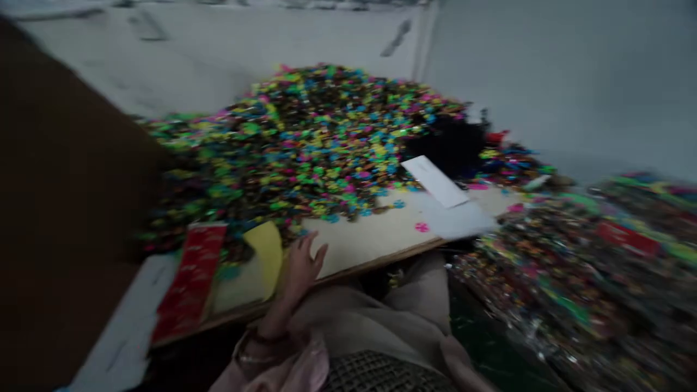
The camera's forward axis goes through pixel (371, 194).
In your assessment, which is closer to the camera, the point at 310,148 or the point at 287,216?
the point at 287,216

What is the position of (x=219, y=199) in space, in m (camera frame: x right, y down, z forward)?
(-0.493, 0.021, 0.560)

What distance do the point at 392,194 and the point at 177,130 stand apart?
3.793 ft

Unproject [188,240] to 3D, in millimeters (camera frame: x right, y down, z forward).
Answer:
(-537, 176, 508)

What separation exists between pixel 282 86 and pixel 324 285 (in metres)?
1.099

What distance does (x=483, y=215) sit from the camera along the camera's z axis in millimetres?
642

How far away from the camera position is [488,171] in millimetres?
724

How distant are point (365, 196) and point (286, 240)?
32.1 cm

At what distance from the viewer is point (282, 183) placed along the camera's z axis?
0.625 meters

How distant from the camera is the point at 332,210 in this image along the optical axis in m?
0.620

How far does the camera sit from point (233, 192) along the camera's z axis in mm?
572

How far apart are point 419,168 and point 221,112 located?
107.6cm

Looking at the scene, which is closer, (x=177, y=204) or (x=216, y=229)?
(x=216, y=229)

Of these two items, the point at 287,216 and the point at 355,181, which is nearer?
the point at 287,216

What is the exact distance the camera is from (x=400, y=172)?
730mm

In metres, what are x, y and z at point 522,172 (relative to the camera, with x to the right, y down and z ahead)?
(0.619, -0.124, 0.713)

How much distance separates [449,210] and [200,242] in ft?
2.657

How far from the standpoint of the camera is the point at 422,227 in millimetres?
561

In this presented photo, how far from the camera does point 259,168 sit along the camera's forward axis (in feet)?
2.156

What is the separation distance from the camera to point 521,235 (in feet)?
1.432

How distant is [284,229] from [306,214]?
0.354 feet
